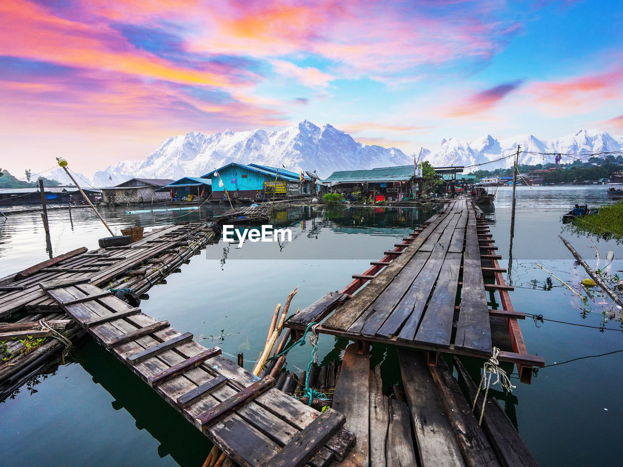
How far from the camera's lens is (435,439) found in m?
3.00

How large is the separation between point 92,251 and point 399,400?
548 inches

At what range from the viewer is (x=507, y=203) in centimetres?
4660

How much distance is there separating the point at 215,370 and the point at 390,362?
3.30 meters

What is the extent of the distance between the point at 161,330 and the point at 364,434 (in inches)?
153

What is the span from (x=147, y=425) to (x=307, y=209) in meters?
34.7

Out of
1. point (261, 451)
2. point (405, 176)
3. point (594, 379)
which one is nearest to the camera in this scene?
point (261, 451)

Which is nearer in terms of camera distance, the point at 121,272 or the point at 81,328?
the point at 81,328

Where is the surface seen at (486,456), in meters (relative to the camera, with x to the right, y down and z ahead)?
(1.64, 2.09, 2.85)

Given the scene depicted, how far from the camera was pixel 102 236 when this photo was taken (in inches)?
844

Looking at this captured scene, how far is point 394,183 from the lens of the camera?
4506 cm

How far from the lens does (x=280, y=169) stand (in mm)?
50869

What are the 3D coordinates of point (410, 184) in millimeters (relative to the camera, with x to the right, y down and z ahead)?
(14965, -7446, 45909)

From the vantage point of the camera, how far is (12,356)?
524cm

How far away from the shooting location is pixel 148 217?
110 feet

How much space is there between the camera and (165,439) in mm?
4223

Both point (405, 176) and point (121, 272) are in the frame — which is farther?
point (405, 176)

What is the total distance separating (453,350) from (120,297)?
306 inches

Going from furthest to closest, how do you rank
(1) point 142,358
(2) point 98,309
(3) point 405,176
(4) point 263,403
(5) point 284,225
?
(3) point 405,176
(5) point 284,225
(2) point 98,309
(1) point 142,358
(4) point 263,403

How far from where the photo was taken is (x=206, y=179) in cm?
4996

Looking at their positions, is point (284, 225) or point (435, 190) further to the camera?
point (435, 190)

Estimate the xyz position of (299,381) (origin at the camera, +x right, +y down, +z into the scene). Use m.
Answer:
(-0.18, 2.20, 4.53)

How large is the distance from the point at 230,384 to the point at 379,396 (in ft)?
6.00
